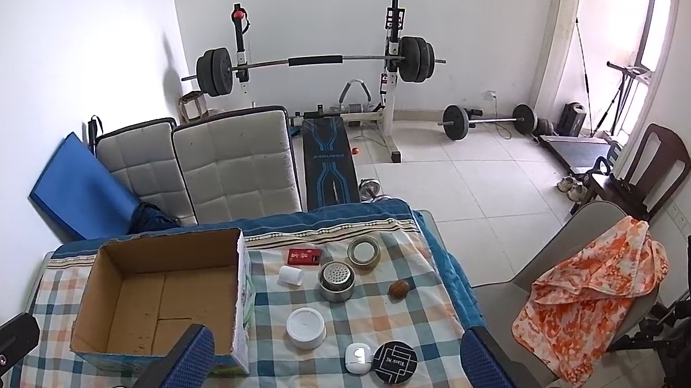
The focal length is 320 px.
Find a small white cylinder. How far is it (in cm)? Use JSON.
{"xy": [291, 276], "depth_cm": 61.8}
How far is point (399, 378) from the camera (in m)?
0.474
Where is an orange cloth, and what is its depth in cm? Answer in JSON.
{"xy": [596, 286], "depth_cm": 60.9}
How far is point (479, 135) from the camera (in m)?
2.398
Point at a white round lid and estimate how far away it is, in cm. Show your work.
Location: (306, 327)
Endpoints: (285, 328), (325, 328)
Span in the image = 325 − 285 = 40 px
Actual span ≈ 6.8 cm
Distance from the camera = focal length × actual span ÷ span in the image = 320 × 6.8 ÷ 40 = 54.4 cm
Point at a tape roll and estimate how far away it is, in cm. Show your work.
Location: (363, 251)
Endpoints: (347, 253), (380, 253)
Span in the image = 380 − 347 = 33 px
Actual span ≈ 6.7 cm
Distance from the camera = focal length × actual span ÷ span in the image = 320 × 6.7 ÷ 33 = 65.0 cm
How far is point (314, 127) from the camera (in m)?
2.015
